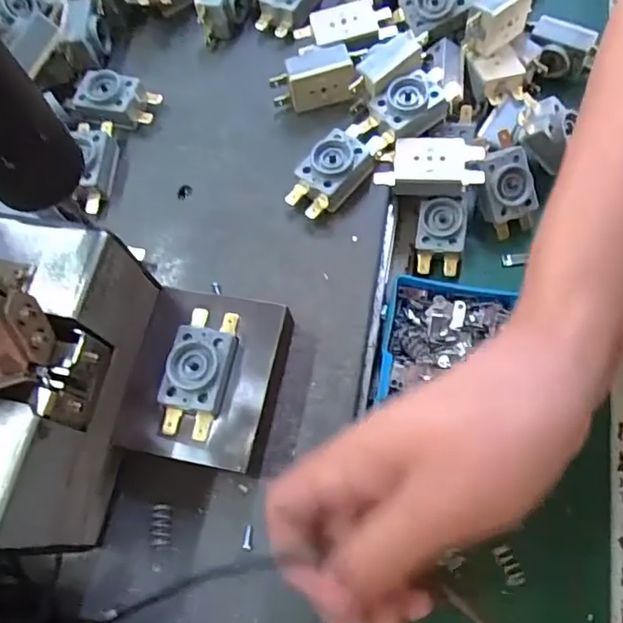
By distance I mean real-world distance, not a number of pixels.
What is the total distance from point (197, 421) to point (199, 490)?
1.47 inches

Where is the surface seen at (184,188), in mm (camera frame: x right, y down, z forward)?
(-76, -74, 333)

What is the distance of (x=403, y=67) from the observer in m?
0.314

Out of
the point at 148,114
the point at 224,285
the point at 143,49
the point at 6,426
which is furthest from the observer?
the point at 143,49

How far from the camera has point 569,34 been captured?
34.9cm

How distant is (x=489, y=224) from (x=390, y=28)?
133mm

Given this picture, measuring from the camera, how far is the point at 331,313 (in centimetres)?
29.2

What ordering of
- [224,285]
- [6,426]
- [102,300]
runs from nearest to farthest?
[6,426]
[102,300]
[224,285]

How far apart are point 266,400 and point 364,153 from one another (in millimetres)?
148

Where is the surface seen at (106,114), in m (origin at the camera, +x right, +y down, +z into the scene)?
(-0.126, -0.121, 0.342)

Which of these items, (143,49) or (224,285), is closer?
(224,285)

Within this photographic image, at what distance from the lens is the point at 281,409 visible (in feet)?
0.908

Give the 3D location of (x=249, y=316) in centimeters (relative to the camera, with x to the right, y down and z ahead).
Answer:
(-3.0, 0.2, 26.9)

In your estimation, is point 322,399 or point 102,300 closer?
point 102,300

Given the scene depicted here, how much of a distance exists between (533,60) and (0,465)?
0.360m

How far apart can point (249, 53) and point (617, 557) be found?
354 mm

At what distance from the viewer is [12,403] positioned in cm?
20.6

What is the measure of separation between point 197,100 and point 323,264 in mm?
144

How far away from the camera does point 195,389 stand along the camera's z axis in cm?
24.8

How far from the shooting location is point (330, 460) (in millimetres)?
200

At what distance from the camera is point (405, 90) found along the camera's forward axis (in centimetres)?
31.3

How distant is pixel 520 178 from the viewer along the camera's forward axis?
0.310 meters
